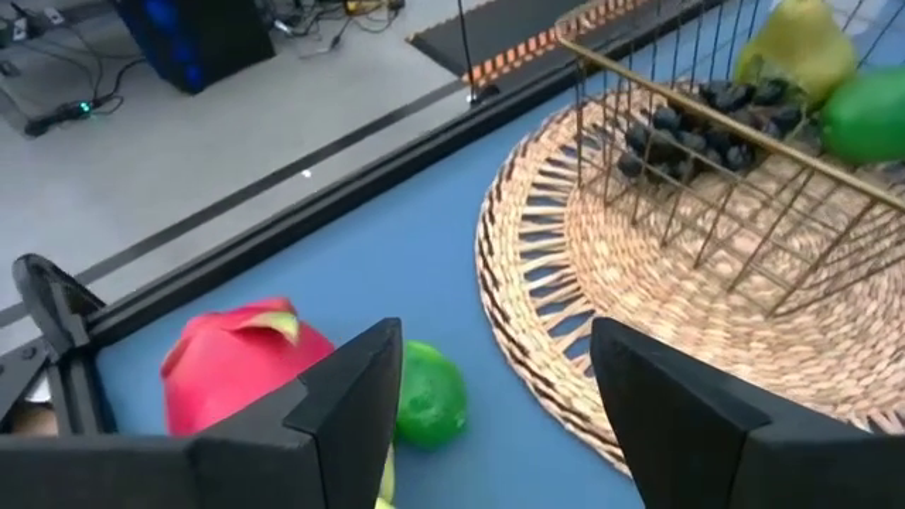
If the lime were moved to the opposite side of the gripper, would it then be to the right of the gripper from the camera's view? No.
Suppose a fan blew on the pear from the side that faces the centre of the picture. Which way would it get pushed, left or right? Right.
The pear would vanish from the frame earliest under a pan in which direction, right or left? Left.
